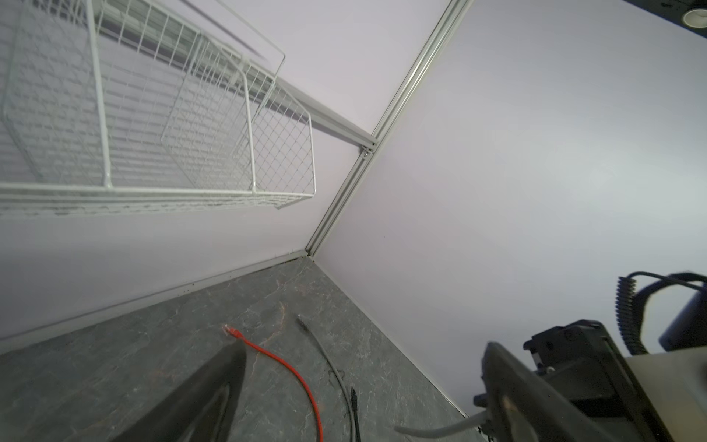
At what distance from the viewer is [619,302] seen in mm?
205

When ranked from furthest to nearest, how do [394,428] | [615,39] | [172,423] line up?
[615,39]
[394,428]
[172,423]

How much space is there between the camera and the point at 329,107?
52.1 cm

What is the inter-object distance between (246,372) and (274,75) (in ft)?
1.439

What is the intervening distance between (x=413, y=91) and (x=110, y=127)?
2.197 feet

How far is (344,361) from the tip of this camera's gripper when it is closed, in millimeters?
522

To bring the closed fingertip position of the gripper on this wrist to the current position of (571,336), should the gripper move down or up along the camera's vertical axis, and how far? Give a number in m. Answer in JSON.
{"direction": "down", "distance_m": 0.031}

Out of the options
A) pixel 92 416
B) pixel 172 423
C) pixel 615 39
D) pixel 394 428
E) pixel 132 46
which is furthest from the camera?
pixel 615 39

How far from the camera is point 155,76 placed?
0.272m

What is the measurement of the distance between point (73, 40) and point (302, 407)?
0.514 m

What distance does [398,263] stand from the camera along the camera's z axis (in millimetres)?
768

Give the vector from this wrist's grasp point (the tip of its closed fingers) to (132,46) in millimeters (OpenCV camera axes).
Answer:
(-221, -207, 150)

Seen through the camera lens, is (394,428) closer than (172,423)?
No

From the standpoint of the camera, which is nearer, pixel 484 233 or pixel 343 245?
pixel 484 233

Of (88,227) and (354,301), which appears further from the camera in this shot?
(354,301)

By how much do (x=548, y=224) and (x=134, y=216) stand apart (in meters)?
0.835

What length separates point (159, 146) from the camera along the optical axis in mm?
320

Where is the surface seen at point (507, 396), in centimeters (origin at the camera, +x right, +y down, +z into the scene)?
(5.0, 5.6, 8.2)

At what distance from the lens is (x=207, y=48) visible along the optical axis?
262 mm

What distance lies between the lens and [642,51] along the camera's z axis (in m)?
0.541

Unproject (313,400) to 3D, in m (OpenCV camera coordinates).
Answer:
(-0.079, 0.301, 0.438)

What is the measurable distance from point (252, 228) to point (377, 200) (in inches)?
14.99

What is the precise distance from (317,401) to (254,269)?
31.4 centimetres

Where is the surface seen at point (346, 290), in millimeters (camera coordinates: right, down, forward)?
(-38, 229, 833)

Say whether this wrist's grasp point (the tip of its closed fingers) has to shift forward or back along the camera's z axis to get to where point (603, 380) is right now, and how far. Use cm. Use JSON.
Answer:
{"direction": "forward", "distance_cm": 6.1}

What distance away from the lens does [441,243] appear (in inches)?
28.34

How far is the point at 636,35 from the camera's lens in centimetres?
54.4
